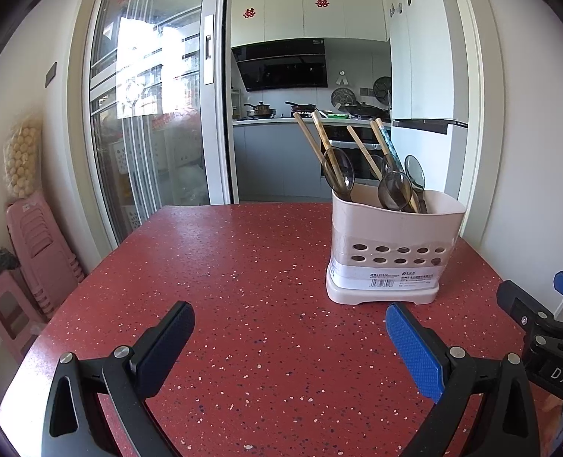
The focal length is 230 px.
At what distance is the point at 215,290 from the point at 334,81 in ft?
8.01

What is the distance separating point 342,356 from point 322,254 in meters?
0.20

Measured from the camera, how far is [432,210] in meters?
0.26

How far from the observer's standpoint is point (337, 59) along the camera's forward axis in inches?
73.90

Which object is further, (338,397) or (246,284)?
(246,284)

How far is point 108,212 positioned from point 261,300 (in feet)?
3.16

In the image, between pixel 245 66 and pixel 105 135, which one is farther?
pixel 245 66

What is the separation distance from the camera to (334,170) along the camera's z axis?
24.4 centimetres

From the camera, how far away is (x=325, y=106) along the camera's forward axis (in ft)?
7.05

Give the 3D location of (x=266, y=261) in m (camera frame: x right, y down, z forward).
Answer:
(-0.024, 0.052, 0.366)

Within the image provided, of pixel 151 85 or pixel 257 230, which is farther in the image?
pixel 151 85

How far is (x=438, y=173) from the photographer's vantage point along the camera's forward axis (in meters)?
0.59

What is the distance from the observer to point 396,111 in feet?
3.56

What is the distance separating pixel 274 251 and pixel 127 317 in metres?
0.26

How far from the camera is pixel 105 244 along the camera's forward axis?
2.944 ft

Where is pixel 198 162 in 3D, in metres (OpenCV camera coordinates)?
(-0.254, -0.202, 0.650)

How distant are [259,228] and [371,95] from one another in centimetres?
227.7

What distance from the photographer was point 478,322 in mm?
201

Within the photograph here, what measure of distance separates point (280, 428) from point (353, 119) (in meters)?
2.00

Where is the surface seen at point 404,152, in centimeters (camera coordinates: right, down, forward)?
(61.0, -38.6, 99.3)

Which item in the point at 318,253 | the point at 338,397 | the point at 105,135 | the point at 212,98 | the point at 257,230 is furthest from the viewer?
the point at 105,135

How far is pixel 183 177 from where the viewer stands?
0.71 meters

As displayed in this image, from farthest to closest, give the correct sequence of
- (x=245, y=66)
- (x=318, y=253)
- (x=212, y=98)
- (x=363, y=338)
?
(x=245, y=66) > (x=212, y=98) > (x=318, y=253) > (x=363, y=338)
